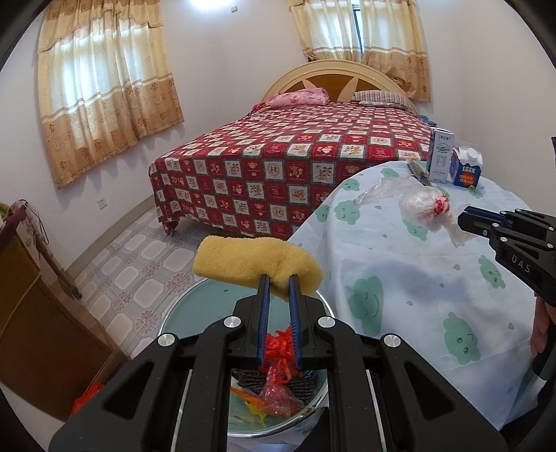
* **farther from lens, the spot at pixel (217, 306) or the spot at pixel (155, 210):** the spot at pixel (155, 210)
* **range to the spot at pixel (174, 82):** 5.6 ft
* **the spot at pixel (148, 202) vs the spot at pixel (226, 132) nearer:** the spot at pixel (226, 132)
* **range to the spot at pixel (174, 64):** 5.5 ft
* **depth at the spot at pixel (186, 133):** 7.1 ft
